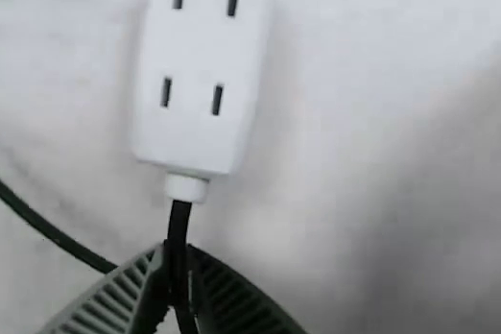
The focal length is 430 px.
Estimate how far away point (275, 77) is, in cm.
13.2
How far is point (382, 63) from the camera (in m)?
0.129
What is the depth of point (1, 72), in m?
0.132
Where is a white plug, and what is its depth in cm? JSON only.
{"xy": [207, 18], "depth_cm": 10.1}
